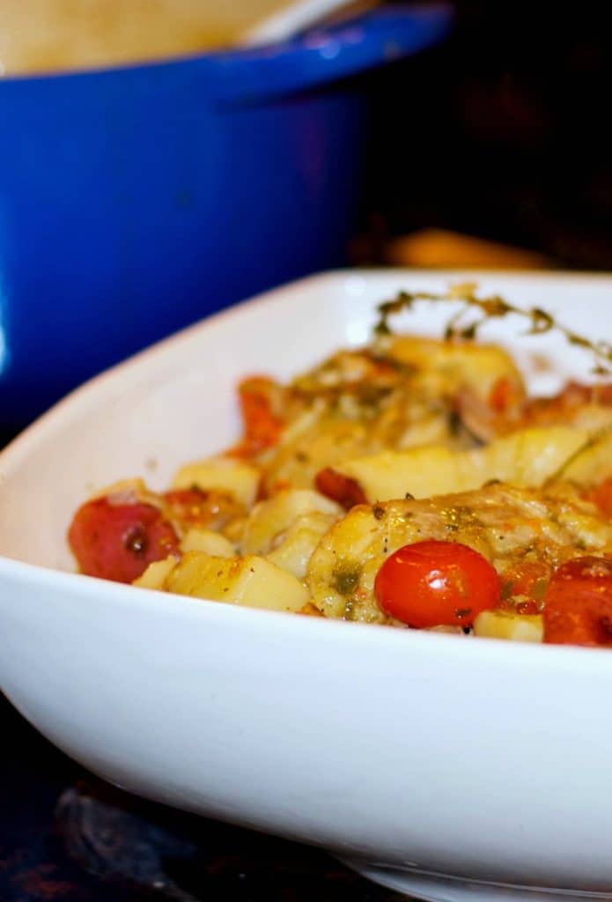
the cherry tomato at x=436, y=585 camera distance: 37.9 cm
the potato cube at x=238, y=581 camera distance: 39.4 cm
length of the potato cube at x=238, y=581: 2.8 cm
